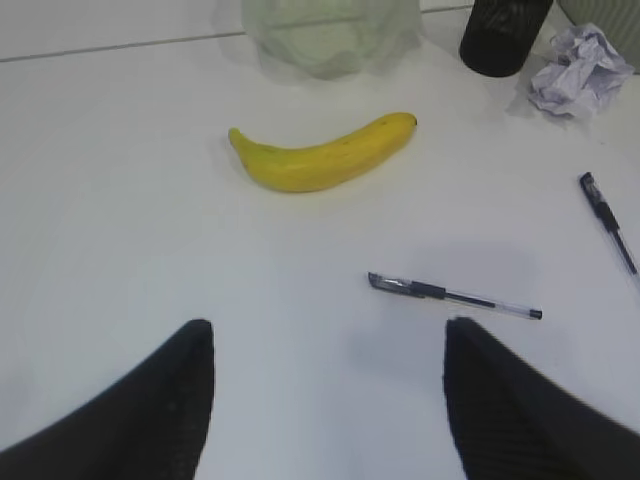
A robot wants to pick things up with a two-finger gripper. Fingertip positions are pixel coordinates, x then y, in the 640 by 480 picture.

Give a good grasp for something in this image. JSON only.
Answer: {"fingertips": [[287, 144], [301, 212]]}

